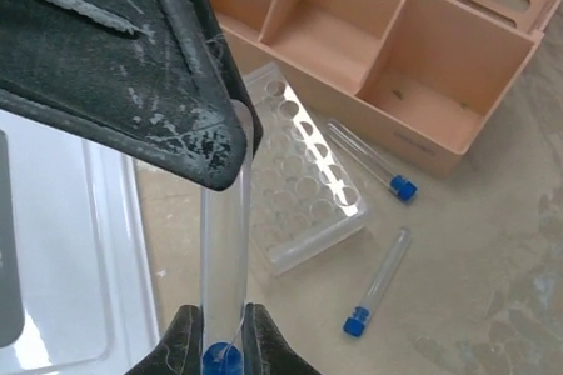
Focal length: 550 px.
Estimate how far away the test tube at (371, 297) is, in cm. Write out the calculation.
Actual size ≈ 8.6 cm
Edges: (350, 334), (410, 231)
Size in the image = √((410 - 350)² + (334 - 231)²) = 119 px
Distance = focal length · actual size / size in the image = 550 · 8.6 / 119 = 39.7 cm
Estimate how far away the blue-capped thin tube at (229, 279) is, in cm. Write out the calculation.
Actual size ≈ 1.2 cm
Edges: (202, 279), (247, 280)
Size in the image = √((247 - 202)² + (280 - 279)²) = 45 px
Distance = focal length · actual size / size in the image = 550 · 1.2 / 45 = 14.7 cm
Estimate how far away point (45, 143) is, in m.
0.414
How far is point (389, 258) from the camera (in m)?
0.381
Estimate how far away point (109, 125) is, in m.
0.113
